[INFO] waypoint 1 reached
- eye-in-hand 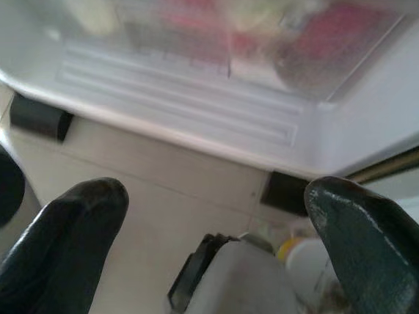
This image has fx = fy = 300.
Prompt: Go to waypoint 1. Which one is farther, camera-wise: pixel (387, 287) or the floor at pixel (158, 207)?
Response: The floor at pixel (158, 207).

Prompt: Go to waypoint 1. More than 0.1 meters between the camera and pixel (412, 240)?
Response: No.

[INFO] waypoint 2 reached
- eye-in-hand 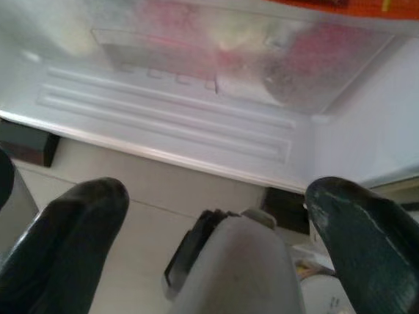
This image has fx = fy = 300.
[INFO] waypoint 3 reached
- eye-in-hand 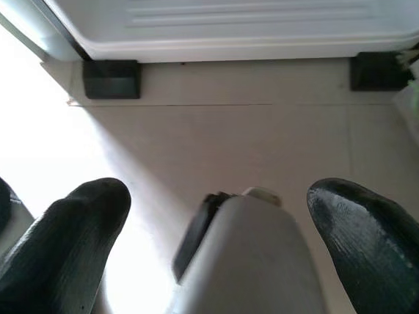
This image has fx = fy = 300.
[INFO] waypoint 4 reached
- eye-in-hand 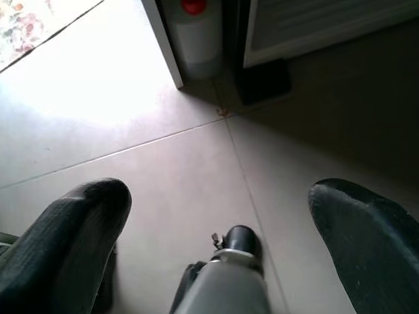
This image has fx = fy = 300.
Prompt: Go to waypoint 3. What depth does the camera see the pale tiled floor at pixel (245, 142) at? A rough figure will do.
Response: 0.58 meters.

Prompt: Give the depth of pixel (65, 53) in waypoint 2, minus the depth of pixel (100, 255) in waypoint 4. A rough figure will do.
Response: 0.40 meters.

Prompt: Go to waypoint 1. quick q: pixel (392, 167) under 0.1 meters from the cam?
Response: No.

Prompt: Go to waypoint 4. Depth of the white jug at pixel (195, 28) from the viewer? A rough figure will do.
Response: 0.48 meters.

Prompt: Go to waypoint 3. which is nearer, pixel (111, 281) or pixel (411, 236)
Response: Pixel (411, 236).

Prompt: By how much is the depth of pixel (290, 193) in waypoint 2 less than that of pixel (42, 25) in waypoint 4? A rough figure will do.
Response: 0.27 meters.

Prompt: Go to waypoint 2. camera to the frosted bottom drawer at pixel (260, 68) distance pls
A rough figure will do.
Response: 0.37 meters.

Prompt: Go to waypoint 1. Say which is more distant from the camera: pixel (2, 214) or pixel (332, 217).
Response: Pixel (2, 214).

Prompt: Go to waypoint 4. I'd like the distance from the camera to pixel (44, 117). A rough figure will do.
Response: 0.72 meters.

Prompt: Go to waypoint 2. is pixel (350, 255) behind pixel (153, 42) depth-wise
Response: No.

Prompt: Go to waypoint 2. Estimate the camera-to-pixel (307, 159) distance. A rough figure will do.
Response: 0.45 meters.

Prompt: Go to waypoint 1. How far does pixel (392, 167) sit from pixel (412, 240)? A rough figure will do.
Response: 0.28 meters.

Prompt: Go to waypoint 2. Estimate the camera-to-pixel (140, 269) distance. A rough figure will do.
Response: 0.53 meters.

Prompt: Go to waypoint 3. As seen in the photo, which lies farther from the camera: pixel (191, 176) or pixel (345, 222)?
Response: Pixel (191, 176).

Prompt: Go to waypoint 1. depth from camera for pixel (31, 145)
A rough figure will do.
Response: 0.60 meters.

